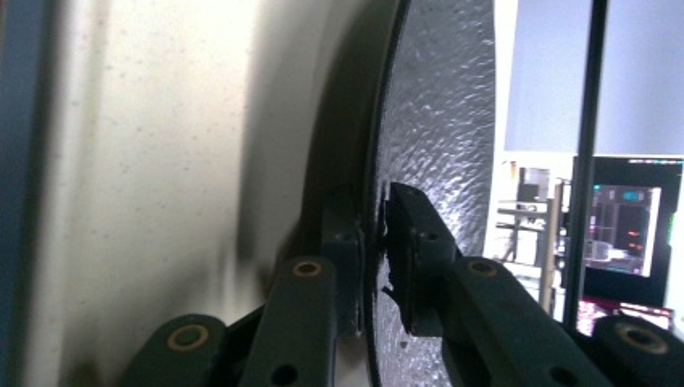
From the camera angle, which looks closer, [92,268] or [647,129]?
[92,268]

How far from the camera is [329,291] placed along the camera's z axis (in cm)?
6.4

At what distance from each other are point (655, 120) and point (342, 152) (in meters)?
2.046

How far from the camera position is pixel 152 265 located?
0.069 metres

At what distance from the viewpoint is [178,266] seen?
0.244ft

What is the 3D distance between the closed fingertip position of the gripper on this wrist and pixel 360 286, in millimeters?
36

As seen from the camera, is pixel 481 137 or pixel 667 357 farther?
pixel 481 137

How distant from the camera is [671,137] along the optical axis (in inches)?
61.13

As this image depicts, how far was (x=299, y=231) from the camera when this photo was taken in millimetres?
91

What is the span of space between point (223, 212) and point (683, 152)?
2.144 metres

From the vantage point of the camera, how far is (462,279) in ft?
0.214

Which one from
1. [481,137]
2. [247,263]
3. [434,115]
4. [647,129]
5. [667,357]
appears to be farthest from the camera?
[647,129]

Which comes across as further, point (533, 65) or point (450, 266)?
point (533, 65)

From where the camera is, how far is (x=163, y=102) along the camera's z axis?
0.067 metres

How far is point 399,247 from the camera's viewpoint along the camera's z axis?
0.084 m

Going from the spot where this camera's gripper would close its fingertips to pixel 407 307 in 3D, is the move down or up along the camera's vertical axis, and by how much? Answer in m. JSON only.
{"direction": "down", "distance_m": 0.019}

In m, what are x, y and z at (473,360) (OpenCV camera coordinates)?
(0.024, 0.031, 0.065)

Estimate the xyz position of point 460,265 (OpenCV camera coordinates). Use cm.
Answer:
(2.4, 1.4, 7.0)

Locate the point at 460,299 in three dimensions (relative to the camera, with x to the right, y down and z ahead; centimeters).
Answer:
(2.2, 1.9, 6.4)

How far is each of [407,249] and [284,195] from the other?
40 mm

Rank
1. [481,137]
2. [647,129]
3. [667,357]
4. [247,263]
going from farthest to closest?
[647,129] > [481,137] > [247,263] > [667,357]

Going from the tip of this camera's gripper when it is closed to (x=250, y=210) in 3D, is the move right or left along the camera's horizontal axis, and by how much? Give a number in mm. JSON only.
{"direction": "left", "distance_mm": 32}

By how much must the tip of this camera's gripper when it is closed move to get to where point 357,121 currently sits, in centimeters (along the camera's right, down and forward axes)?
(-0.4, -2.9, 0.1)

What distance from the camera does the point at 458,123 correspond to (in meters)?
0.188

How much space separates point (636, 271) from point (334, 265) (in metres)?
2.686

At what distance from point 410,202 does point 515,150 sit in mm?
1904
